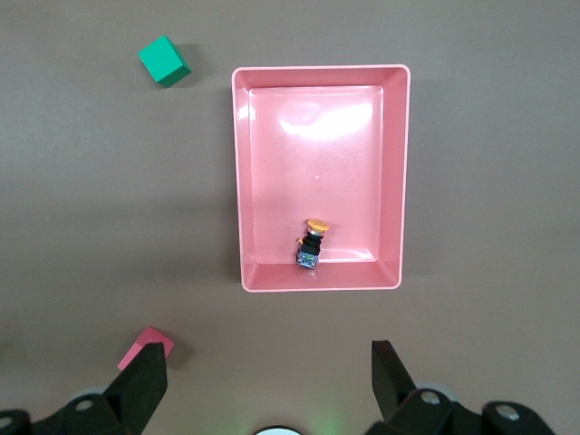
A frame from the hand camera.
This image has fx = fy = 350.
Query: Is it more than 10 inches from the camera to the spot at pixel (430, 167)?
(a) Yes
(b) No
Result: a
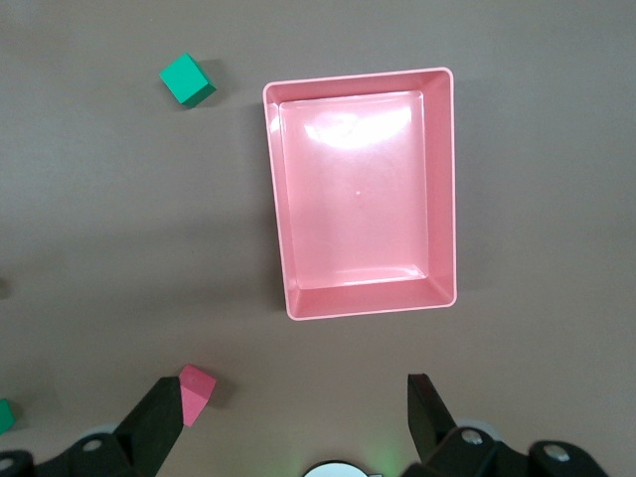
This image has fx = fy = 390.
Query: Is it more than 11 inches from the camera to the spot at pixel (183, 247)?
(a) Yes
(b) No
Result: a
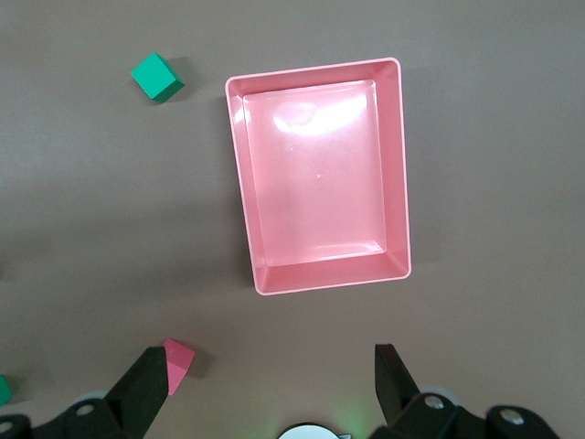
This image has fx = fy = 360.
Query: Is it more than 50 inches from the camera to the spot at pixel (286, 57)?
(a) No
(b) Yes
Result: a
